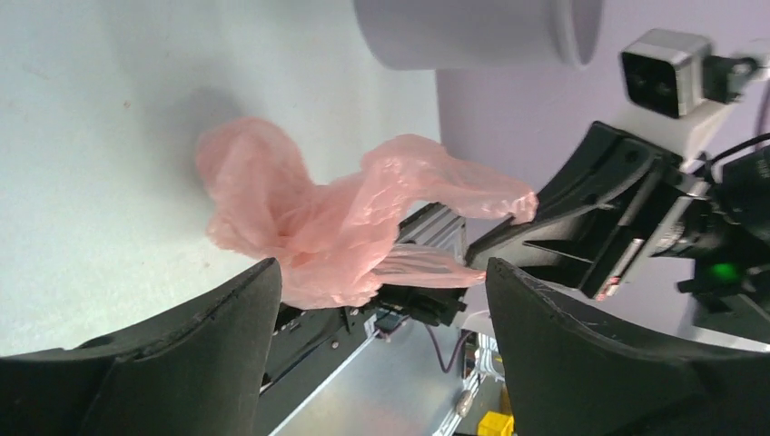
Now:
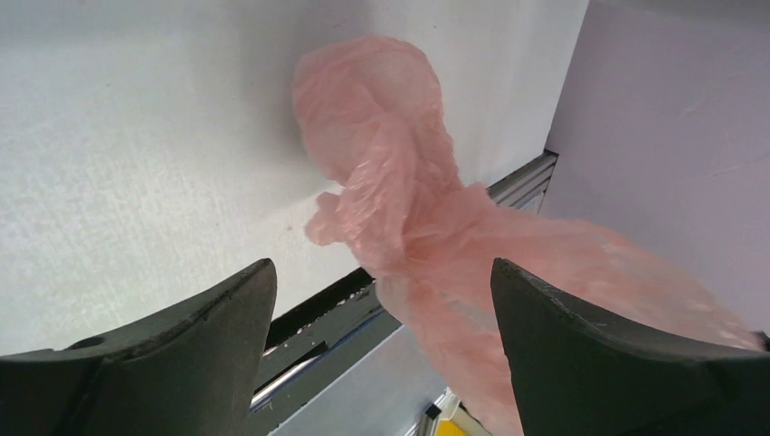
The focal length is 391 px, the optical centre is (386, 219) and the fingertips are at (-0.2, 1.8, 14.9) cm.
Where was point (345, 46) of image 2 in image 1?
[226, 127]
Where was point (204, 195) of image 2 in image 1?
[129, 241]
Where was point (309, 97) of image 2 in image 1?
[208, 160]
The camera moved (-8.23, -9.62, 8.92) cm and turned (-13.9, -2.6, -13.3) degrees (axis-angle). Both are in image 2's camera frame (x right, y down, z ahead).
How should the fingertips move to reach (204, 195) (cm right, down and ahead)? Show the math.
Same point in image 1: (129, 241)
Lens distortion: small
Without the rotation = (129, 241) rotated by (13.9, 2.6, 13.3) degrees = (158, 88)
Parallax in y = 88 - 195 = -107 px
Pixels from centre = 88 - 219 = -131 px
Depth = (focal length * move down - pixels from centre * move ahead) / parallax = (391 * (-9.62) - (-131) * 8.92) / (-107) = (-3761.42 - (-1168.52)) / (-107) = -2592.9 / (-107) = 24.2 cm
Right of the camera = (x - centre x) * depth / focal length = (204 - 386) * 24.2 / 391 = -11.3 cm
Down from the camera = (y - centre y) * depth / focal length = (195 - 219) * 24.2 / 391 = -1.5 cm
From the fingertips = (right, down, depth) - fingertips = (-11.3, -1.5, 24.2) - (-0.2, 1.8, 14.9) = (-11.1, -3.3, 9.3) cm
Between the fingers? no
